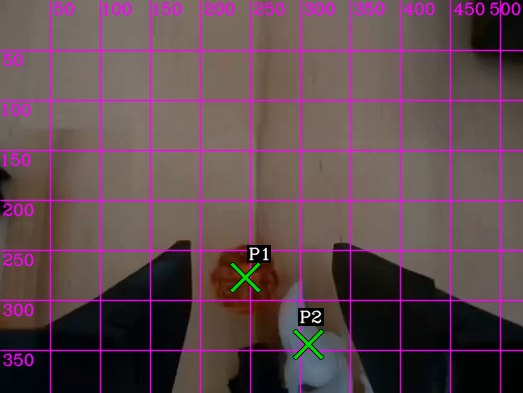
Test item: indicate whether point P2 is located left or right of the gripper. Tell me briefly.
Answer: Looks like right.
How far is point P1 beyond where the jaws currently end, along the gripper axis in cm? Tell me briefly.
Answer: Approx. 1.0 centimetres.
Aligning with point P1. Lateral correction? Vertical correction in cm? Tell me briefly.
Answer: Approximately 0.8 centimetres left and 1.2 centimetres down.
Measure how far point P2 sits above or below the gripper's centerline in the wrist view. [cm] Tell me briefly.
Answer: A correction of 3.0 centimetres down.
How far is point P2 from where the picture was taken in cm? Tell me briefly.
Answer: 11.7 centimetres from the camera.
